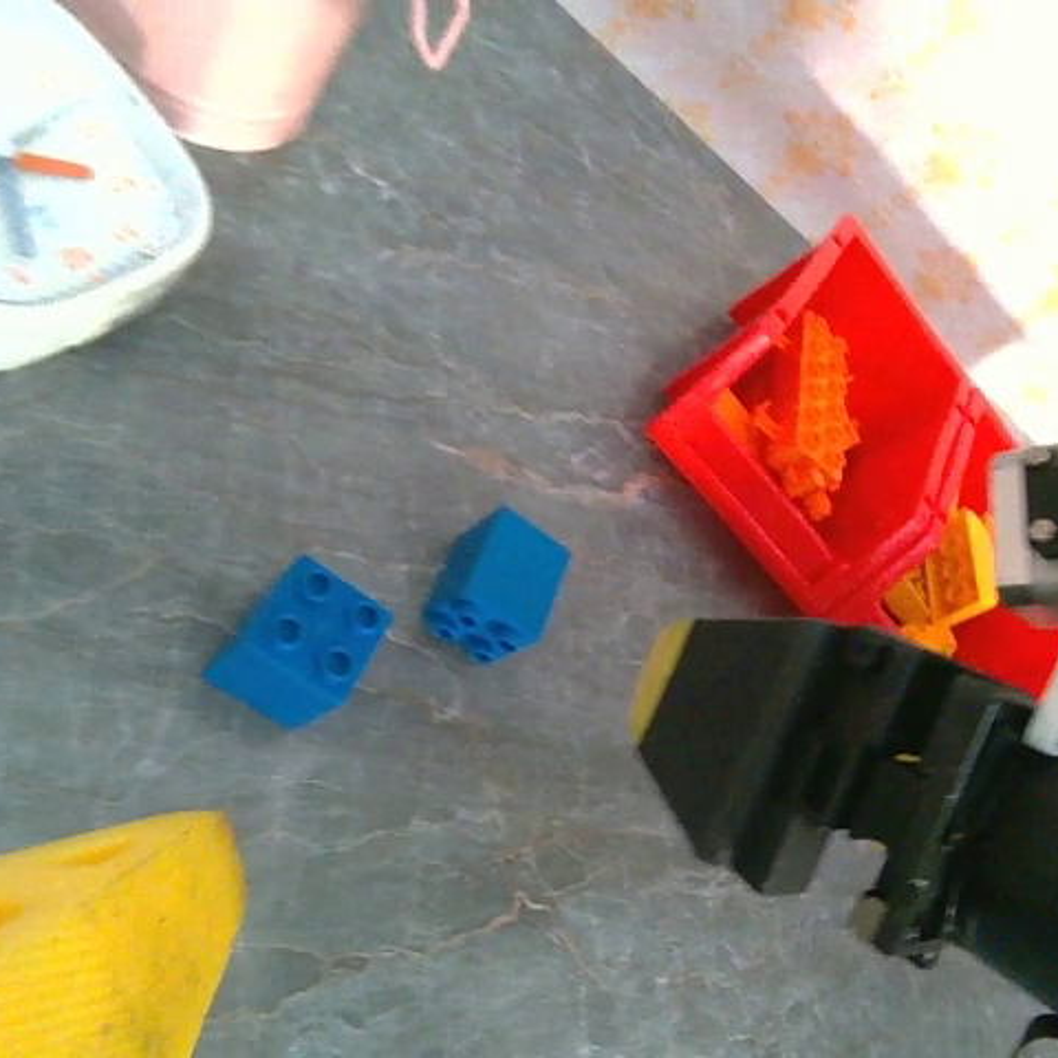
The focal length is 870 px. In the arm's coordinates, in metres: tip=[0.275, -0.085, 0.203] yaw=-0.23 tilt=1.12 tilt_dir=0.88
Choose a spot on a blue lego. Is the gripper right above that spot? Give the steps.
Blue lego: at (298, 655)
Going straight down, the gripper lands at: (158, 929)
Offset right in the image ≈ 0.009 m
Offset up in the image ≈ 0.066 m
Image right, in the arm's axes = (cos(yaw), sin(yaw)) = (cos(-0.23), sin(-0.23)) = (0.974, -0.228)
Image up, in the arm's axes = (-sin(yaw), cos(yaw)) = (0.228, 0.974)
Move = offset right × image right + offset up × image up = 0.009 × (0.974, -0.228) + 0.066 × (0.228, 0.974) = (0.024, 0.062) m
Goal = tip + move = (0.275, -0.085) + (0.024, 0.062) = (0.299, -0.023) m
Length of the move = √(0.024² + 0.062²) = 0.066 m
Lined up (within 0.02 m)? 0.066 ≥ 0.02, so no
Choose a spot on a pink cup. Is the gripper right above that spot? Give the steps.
Pink cup: at (234, 71)
Going straight down, the gripper lands at: (158, 929)
Offset right in the image ≈ -0.049 m (measured parallel to the ground, though from here the point appears right of the landing spot)
Offset up in the image ≈ 0.258 m
Image right, in the arm's axes = (cos(yaw), sin(yaw)) = (cos(-0.23), sin(-0.23)) = (0.974, -0.228)
Image up, in the arm's axes = (-sin(yaw), cos(yaw)) = (0.228, 0.974)
Move = offset right × image right + offset up × image up = -0.049 × (0.974, -0.228) + 0.258 × (0.228, 0.974) = (0.011, 0.262) m
Goal = tip + move = (0.275, -0.085) + (0.011, 0.262) = (0.286, 0.177) m
Length of the move = √(0.011² + 0.262²) = 0.262 m
Lined up (within 0.02 m)? 0.262 ≥ 0.02, so no
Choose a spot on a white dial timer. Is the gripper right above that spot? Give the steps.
White dial timer: at (82, 210)
Going straight down, the gripper lands at: (158, 929)
Offset right in the image ≈ -0.072 m
Offset up in the image ≈ 0.180 m
Image right, in the arm's axes = (cos(yaw), sin(yaw)) = (cos(-0.23), sin(-0.23)) = (0.974, -0.228)
Image up, in the arm's axes = (-sin(yaw), cos(yaw)) = (0.228, 0.974)
Move = offset right × image right + offset up × image up = -0.072 × (0.974, -0.228) + 0.180 × (0.228, 0.974) = (-0.029, 0.192) m
Goal = tip + move = (0.275, -0.085) + (-0.029, 0.192) = (0.246, 0.107) m
Length of the move = √((-0.029)² + 0.192²) = 0.194 m
Lined up (within 0.02 m)? 0.194 ≥ 0.02, so no
